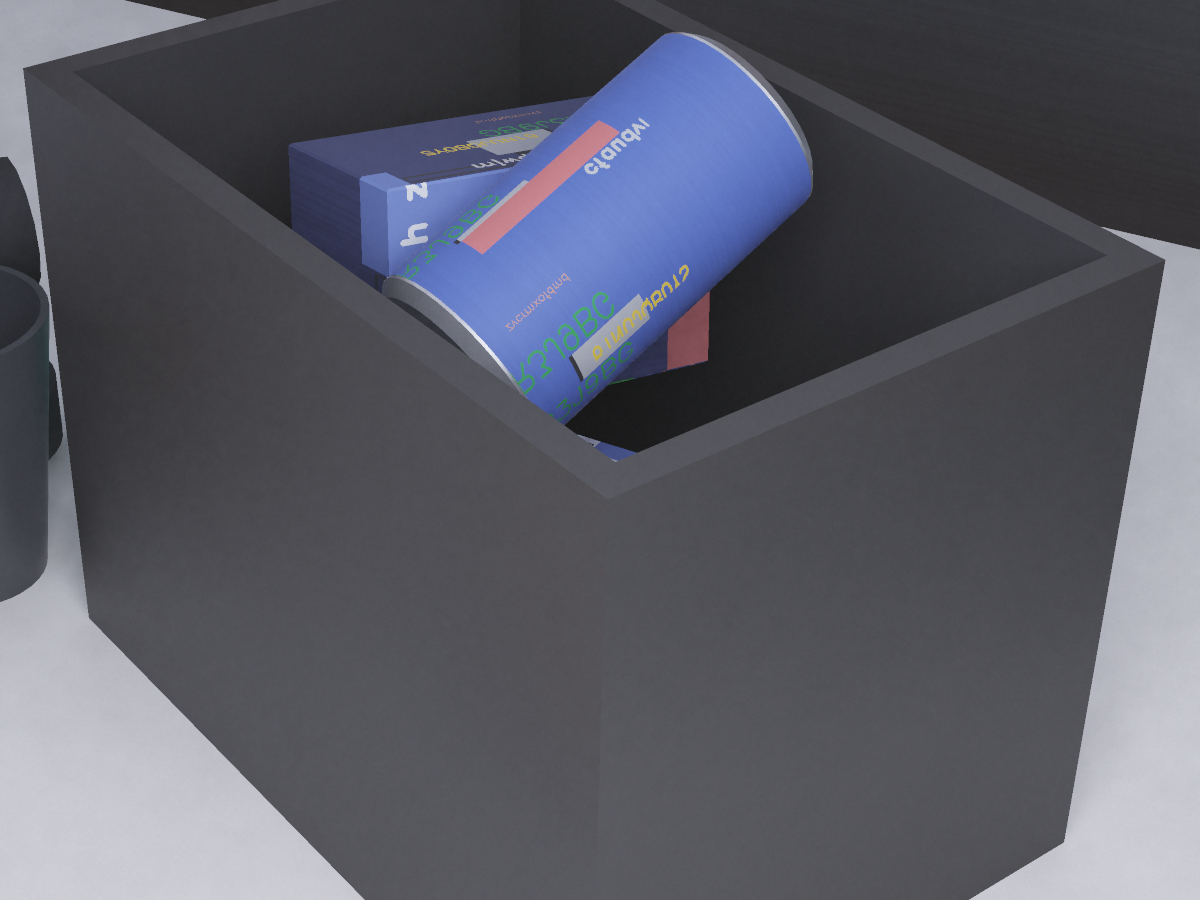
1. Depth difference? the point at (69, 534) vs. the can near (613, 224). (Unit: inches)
Around 9.9 in.
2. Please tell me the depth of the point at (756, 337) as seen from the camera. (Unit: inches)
Around 32.1 in.
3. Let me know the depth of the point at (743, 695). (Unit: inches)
Around 25.1 in.
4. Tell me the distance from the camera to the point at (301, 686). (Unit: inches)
Around 29.4 in.
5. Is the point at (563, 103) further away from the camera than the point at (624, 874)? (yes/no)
Yes.
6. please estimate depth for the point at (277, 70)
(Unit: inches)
Around 31.8 in.
